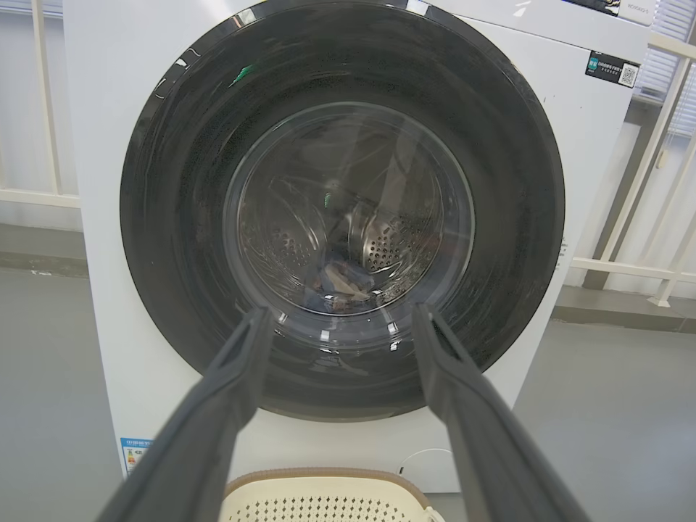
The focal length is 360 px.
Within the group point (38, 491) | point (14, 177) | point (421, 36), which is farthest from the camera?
point (14, 177)

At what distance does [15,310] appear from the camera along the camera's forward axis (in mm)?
840

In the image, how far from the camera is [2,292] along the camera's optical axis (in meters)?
0.894

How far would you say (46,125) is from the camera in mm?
881

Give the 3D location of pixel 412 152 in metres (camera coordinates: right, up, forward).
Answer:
(0.068, 0.114, 0.371)

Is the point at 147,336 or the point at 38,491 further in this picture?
the point at 38,491

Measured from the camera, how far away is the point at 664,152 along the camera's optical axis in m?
0.968

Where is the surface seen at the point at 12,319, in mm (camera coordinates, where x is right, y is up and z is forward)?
(-782, -137, 808)

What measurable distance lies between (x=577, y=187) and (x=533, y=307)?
0.148m

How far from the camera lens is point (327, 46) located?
0.970 feet

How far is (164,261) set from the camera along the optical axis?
0.356 metres

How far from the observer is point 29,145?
924 millimetres

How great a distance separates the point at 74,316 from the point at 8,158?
0.495m

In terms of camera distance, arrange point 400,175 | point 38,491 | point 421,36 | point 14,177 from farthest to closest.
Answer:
point 14,177 > point 38,491 > point 400,175 > point 421,36

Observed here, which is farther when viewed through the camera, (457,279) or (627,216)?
(627,216)

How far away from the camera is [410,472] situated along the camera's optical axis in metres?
0.552

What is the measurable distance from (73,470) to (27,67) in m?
0.957

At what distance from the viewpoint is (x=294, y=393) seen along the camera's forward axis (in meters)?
0.422

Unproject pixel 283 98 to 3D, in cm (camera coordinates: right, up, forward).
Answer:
(-5.9, 15.0, 32.4)

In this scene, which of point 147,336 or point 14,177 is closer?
point 147,336

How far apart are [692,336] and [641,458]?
0.761 meters

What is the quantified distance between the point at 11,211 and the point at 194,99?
1.131 m

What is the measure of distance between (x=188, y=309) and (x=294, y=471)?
262 millimetres
